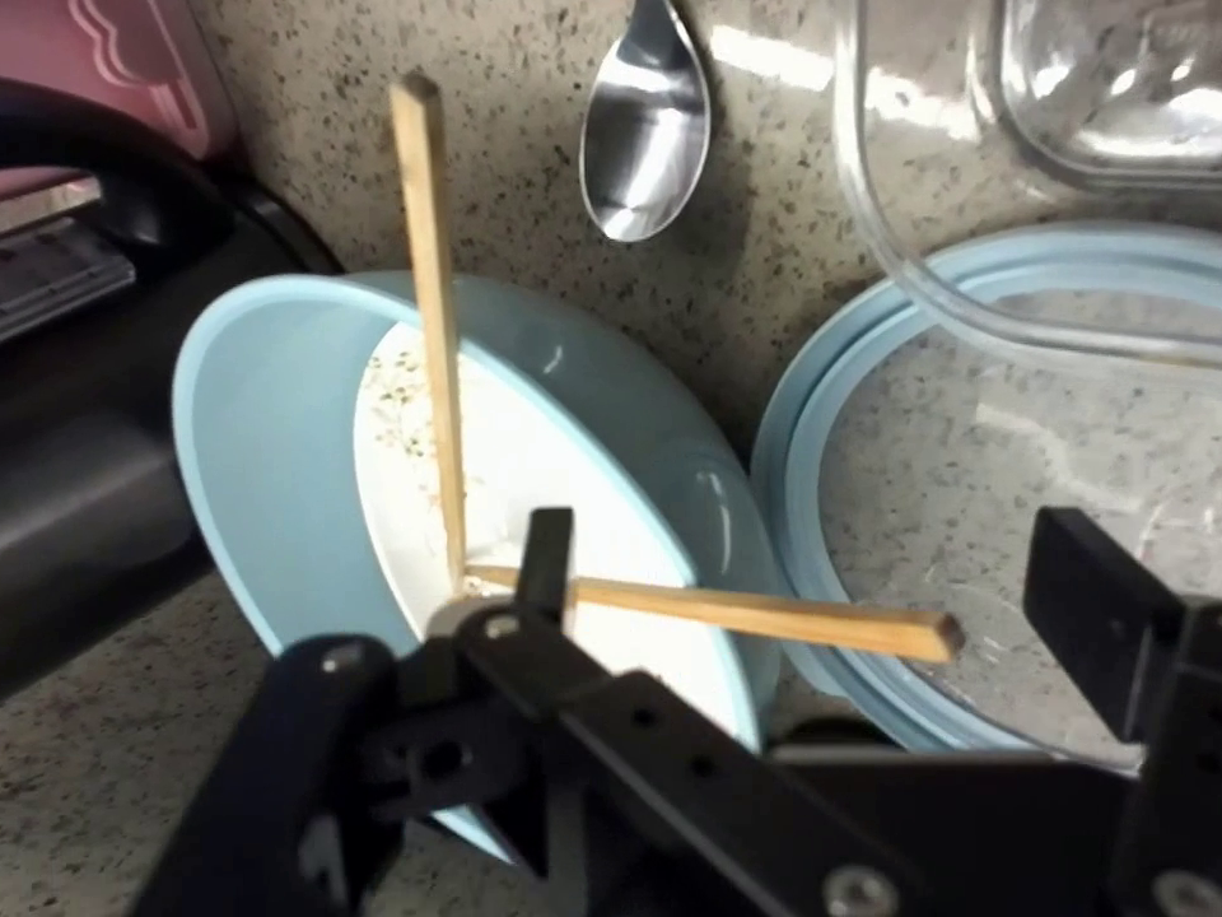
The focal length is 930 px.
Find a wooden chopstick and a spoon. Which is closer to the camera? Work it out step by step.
Wooden chopstick: at (418, 106), depth ≈ 14.1 cm
Spoon: at (644, 138), depth ≈ 24.5 cm
Depths: 14.1 < 24.5
Closer to the camera: wooden chopstick
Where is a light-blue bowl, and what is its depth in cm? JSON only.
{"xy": [281, 339], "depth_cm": 28.6}
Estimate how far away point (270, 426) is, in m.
0.32
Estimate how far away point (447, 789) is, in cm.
11.5
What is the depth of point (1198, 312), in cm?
20.8
